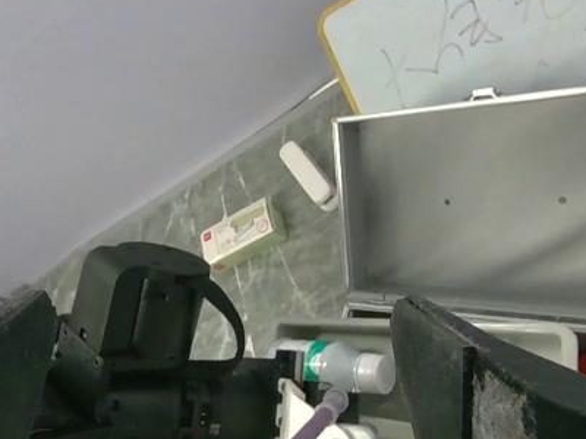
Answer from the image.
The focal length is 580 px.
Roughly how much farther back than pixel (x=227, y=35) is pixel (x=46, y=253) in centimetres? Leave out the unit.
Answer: 25.9
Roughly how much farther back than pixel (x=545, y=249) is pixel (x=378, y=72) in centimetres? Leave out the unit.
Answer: 18.7
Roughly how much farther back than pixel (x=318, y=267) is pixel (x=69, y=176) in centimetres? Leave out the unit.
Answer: 14.5
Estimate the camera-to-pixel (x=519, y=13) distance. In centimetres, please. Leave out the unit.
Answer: 58.7
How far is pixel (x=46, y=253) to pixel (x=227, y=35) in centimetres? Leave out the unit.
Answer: 52.3
